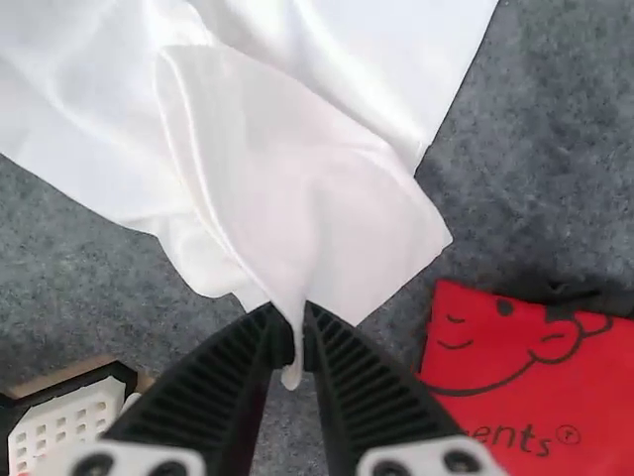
The estimated depth of the red shirt at column 525, row 368 from the camera is 226 mm.
The depth of the white shirt at column 298, row 178 is 189 mm.
Measured point to point, the white shirt at column 298, row 178 and the spot at column 445, row 373 are 124 mm apart.
